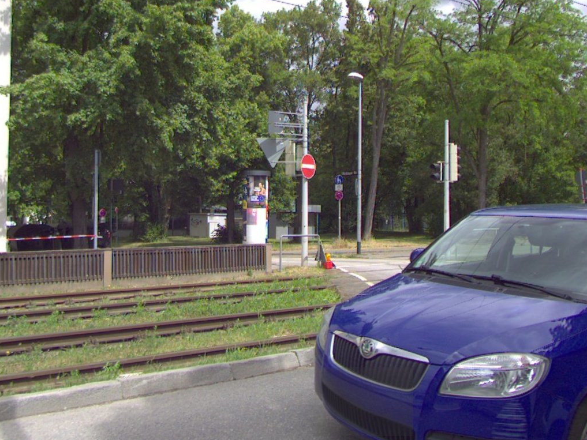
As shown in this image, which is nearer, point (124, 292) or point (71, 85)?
point (124, 292)

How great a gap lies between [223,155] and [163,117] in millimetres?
16469

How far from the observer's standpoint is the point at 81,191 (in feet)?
53.9

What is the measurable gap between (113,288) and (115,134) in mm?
6464

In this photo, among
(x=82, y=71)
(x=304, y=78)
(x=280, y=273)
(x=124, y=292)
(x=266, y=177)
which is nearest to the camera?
(x=124, y=292)

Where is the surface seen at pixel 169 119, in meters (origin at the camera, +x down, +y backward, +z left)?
(-2.54, -14.55, 3.26)

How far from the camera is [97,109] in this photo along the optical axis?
45.2 feet

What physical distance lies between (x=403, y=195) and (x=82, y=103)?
165 feet

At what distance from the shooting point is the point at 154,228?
149 feet

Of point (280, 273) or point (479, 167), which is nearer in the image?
point (280, 273)

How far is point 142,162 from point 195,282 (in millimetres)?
7247

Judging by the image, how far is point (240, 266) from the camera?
12.9m

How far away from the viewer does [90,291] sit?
9672mm

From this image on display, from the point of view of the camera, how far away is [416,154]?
44.0 meters

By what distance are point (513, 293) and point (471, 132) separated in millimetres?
37364

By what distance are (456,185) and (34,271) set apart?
32.4 m

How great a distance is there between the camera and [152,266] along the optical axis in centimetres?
1146

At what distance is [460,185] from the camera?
38555mm

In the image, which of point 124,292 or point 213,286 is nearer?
point 124,292

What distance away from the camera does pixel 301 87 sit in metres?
44.6

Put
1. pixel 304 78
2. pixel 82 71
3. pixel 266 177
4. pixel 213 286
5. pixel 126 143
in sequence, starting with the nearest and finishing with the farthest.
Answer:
pixel 213 286 → pixel 82 71 → pixel 126 143 → pixel 266 177 → pixel 304 78

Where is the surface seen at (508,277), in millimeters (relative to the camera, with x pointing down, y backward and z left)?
(348, -3950, -1356)

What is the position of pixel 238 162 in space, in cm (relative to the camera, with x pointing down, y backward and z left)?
(-356, -3665, 365)
